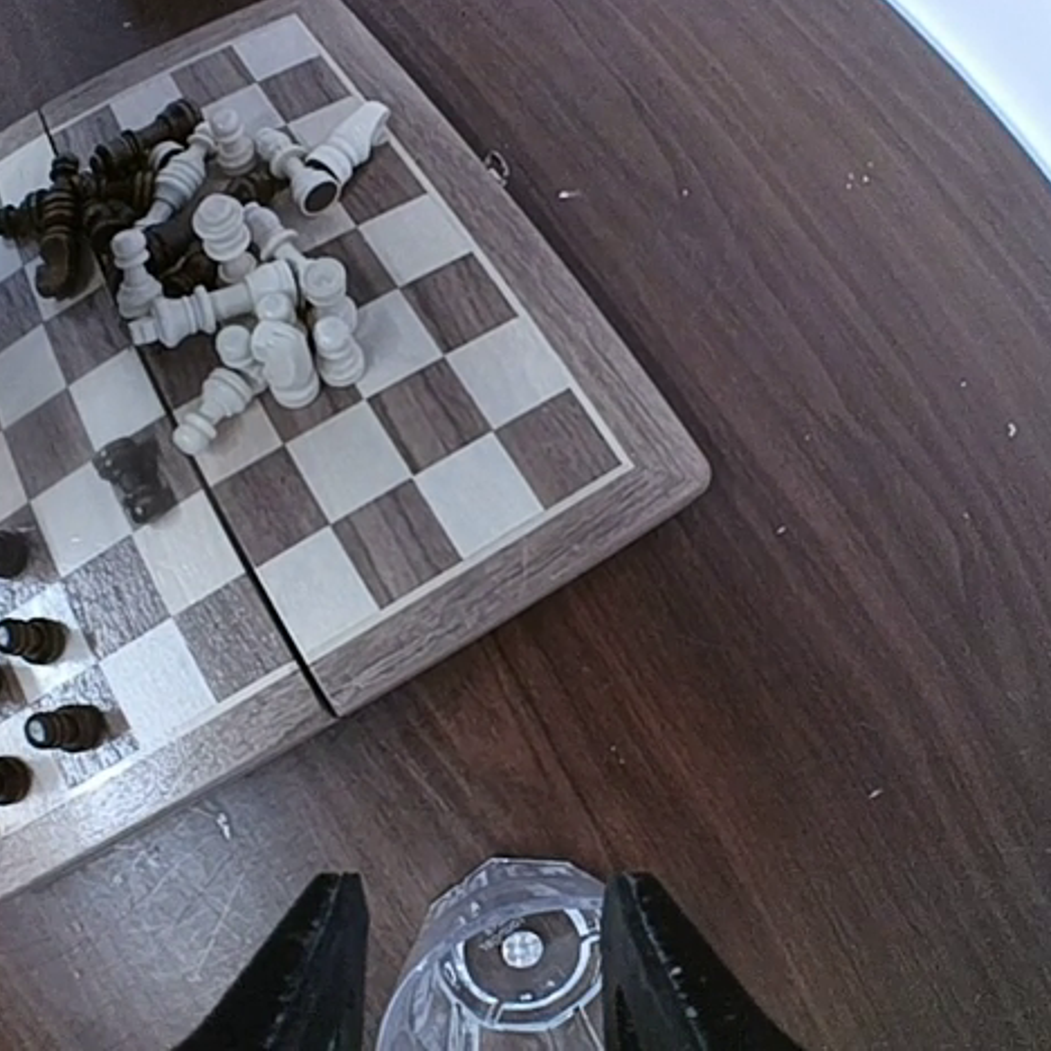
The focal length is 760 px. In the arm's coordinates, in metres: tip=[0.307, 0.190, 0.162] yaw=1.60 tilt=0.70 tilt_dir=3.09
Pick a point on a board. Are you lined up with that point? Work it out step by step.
Board: pixel (349, 535)
Going straight down, the gripper lands at: (453, 801)
Error right in the picture ~ -0.032 m
Error up in the picture ~ 0.083 m
Picture right, in the arm's axes = (cos(yaw), sin(yaw)) = (cos(1.60), sin(1.60)) = (-0.029, 1.000)
Picture up, in the arm's axes = (-sin(yaw), cos(yaw)) = (-1.000, -0.029)
Move = error right * picture right + error up * picture up = -0.032 * (-0.029, 1.000) + 0.083 * (-1.000, -0.029) = (-0.082, -0.034) m
New position = tip + move = (0.307, 0.190) + (-0.082, -0.034) = (0.225, 0.156) m
Length of the move = sqrt((-0.082)**2 + (-0.034)**2) = 0.089 m
Lined up (within 0.02 m)? 0.089 >= 0.02, so no
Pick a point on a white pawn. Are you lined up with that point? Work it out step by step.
White pawn: pixel (337, 353)
Going straight down, the gripper lands at: (453, 801)
Error right in the picture ~ -0.035 m
Error up in the picture ~ 0.135 m
Picture right, in the arm's axes = (cos(yaw), sin(yaw)) = (cos(1.60), sin(1.60)) = (-0.029, 1.000)
Picture up, in the arm's axes = (-sin(yaw), cos(yaw)) = (-1.000, -0.029)
Move = error right * picture right + error up * picture up = -0.035 * (-0.029, 1.000) + 0.135 * (-1.000, -0.029) = (-0.134, -0.039) m
New position = tip + move = (0.307, 0.190) + (-0.134, -0.039) = (0.173, 0.151) m
Length of the move = sqrt((-0.134)**2 + (-0.039)**2) = 0.140 m
Lined up (within 0.02 m)? 0.140 >= 0.02, so no
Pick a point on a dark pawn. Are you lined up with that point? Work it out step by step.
Dark pawn: pixel (72, 726)
Going straight down, the gripper lands at: (453, 801)
Error right in the picture ~ -0.115 m
Error up in the picture ~ 0.021 m
Picture right, in the arm's axes = (cos(yaw), sin(yaw)) = (cos(1.60), sin(1.60)) = (-0.029, 1.000)
Picture up, in the arm's axes = (-sin(yaw), cos(yaw)) = (-1.000, -0.029)
Move = error right * picture right + error up * picture up = -0.115 * (-0.029, 1.000) + 0.021 * (-1.000, -0.029) = (-0.018, -0.116) m
New position = tip + move = (0.307, 0.190) + (-0.018, -0.116) = (0.289, 0.074) m
Length of the move = sqrt((-0.018)**2 + (-0.116)**2) = 0.117 m
Lined up (within 0.02 m)? 0.117 >= 0.02, so no
